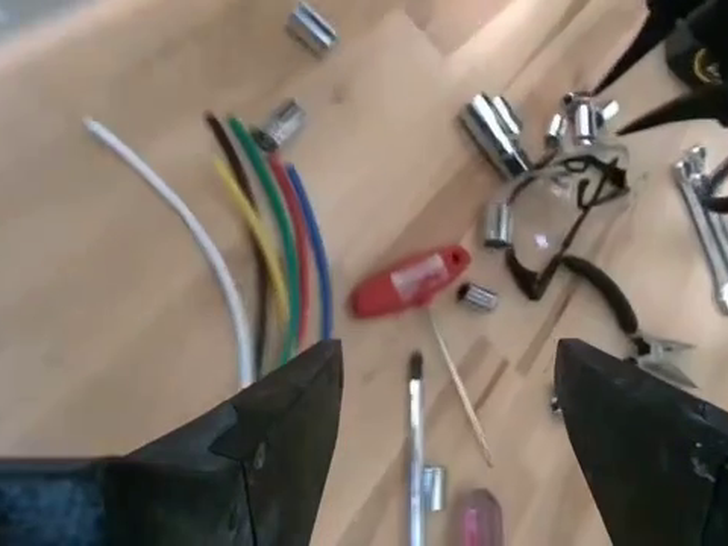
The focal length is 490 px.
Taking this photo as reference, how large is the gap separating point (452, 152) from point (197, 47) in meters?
0.155

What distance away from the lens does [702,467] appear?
0.057 meters

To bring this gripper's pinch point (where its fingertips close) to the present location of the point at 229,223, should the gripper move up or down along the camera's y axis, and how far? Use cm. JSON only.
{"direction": "up", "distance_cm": 4.4}

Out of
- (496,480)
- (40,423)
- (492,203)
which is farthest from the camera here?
(492,203)

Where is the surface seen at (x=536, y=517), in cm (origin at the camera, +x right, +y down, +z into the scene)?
(10.0, 14.3, 27.5)

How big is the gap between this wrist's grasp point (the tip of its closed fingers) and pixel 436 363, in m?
0.168

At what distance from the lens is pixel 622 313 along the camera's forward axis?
1.086 ft

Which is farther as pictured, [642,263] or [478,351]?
[642,263]

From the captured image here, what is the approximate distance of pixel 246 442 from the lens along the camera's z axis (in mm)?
63

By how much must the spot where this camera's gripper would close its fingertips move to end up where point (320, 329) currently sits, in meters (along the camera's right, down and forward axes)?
(-0.042, 0.009, 0.141)

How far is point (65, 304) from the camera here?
0.687 ft

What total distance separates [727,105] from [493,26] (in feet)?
0.555

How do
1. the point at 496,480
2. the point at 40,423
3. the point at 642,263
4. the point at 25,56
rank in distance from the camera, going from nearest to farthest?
1. the point at 40,423
2. the point at 25,56
3. the point at 496,480
4. the point at 642,263

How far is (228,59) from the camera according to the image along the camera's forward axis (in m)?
0.262

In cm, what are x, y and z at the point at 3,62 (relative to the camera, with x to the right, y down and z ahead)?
(-15.0, -8.8, 22.1)

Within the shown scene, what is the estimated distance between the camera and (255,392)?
7.9cm

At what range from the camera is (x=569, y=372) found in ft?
0.312

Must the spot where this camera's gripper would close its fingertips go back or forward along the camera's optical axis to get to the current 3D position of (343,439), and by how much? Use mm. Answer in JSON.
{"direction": "forward", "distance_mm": 134}

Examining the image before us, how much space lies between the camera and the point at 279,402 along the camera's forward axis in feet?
0.244

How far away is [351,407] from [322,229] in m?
0.092

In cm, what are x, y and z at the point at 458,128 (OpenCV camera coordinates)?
(6.2, -9.5, 31.7)

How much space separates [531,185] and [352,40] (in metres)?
0.151

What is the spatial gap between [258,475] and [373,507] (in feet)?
0.655

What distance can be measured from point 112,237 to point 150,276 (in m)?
0.023

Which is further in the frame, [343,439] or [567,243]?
[567,243]

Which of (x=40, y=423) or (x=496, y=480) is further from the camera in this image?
(x=496, y=480)

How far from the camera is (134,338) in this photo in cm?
21.6
